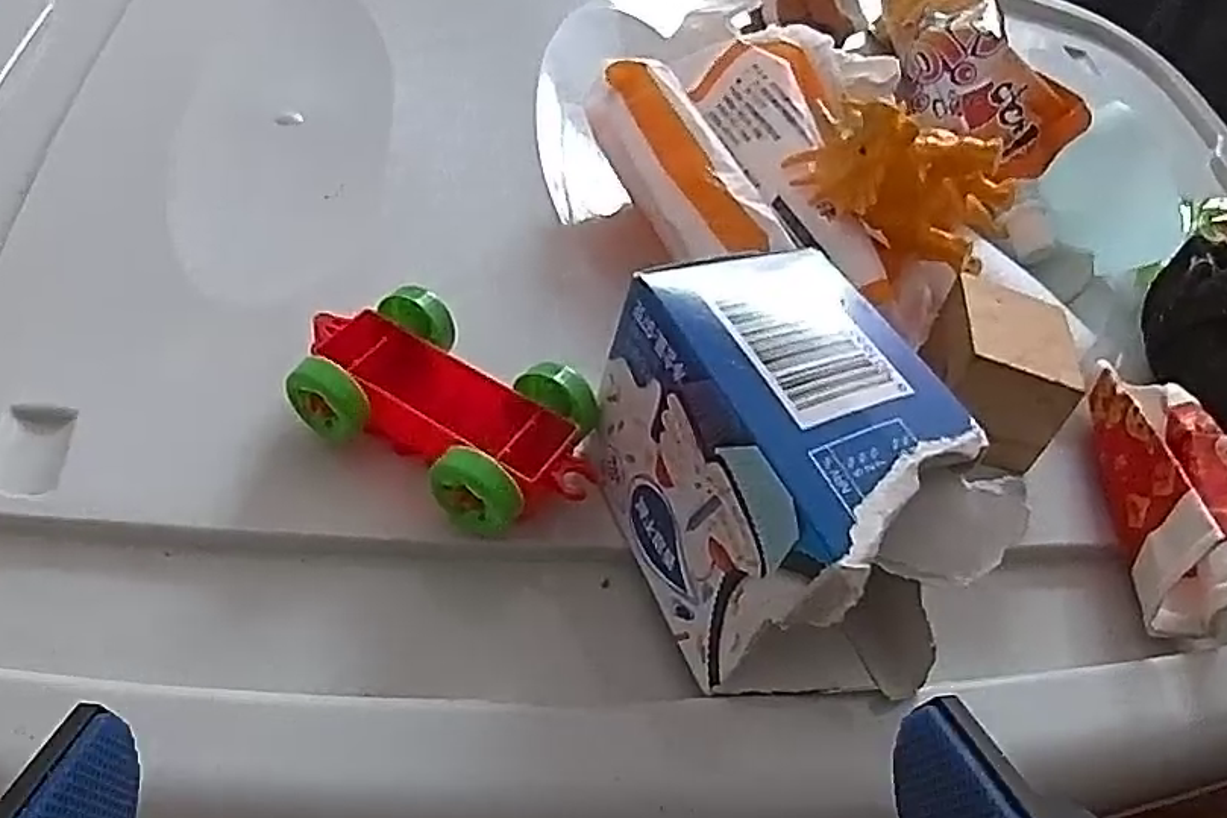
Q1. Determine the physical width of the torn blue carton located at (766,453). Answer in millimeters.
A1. About 72 millimeters.

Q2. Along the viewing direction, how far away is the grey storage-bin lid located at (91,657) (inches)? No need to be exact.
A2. About 7 inches.

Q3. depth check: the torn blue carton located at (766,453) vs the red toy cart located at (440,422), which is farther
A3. The red toy cart.

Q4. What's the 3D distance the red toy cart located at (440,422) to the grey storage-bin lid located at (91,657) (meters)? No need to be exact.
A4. About 0.09 meters.

